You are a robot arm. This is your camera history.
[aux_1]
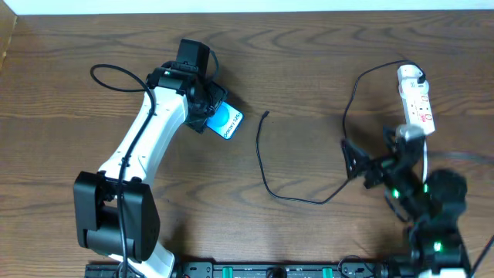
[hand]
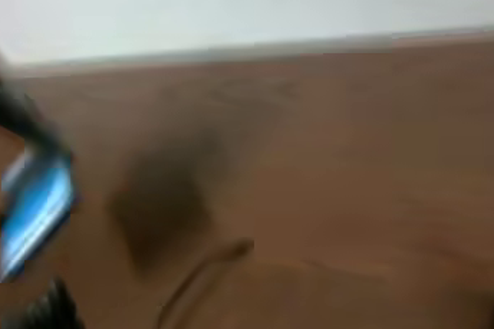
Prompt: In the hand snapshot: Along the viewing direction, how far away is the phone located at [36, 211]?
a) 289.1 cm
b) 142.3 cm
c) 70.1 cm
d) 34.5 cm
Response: d

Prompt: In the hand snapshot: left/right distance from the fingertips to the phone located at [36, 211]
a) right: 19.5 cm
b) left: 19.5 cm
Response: b

